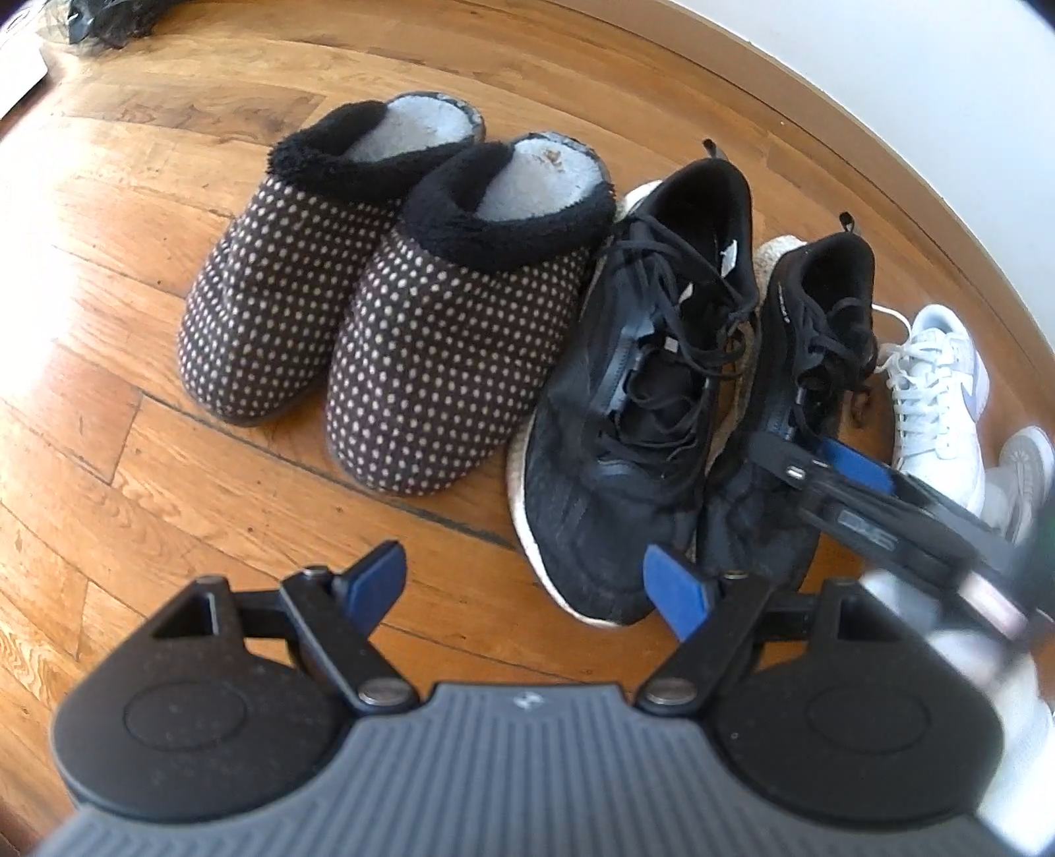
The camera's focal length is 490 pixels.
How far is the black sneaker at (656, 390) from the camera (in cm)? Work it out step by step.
Real size: about 7.5 cm
Endpoints: (558, 363), (715, 407)
Size in pixels = sqrt((715 - 558)^2 + (407 - 363)^2) = 163 px
Distance = focal length * real size / size in pixels = 490 * 7.5 / 163 = 22.5 cm
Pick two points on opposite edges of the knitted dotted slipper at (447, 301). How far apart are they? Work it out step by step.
Real size: about 9.7 cm
Endpoints: (369, 264), (558, 355)
Size in pixels = sqrt((558 - 369)^2 + (355 - 264)^2) = 210 px
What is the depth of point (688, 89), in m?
0.363
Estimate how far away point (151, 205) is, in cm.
23.9
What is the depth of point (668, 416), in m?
0.209
